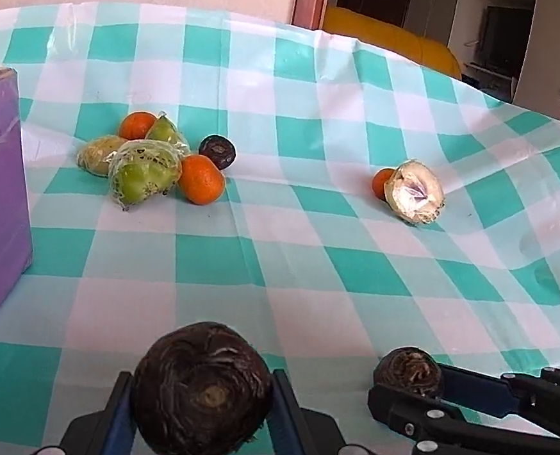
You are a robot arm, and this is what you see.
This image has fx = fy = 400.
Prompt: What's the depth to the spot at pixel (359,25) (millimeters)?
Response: around 1375 mm

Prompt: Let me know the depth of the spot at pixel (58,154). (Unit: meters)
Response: around 0.350 m

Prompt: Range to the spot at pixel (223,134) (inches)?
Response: around 17.1 in

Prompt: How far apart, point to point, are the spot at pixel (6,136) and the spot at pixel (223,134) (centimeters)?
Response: around 29.2 cm

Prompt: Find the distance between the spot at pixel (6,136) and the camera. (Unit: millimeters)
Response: around 158 mm

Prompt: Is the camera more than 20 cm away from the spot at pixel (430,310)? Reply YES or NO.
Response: YES

